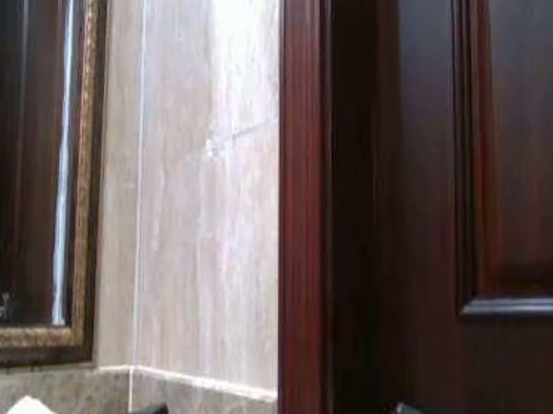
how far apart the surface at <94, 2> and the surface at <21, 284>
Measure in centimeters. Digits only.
94.0
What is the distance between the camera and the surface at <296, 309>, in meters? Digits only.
0.584
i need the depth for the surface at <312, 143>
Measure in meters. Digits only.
0.596
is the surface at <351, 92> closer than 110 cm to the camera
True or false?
True.
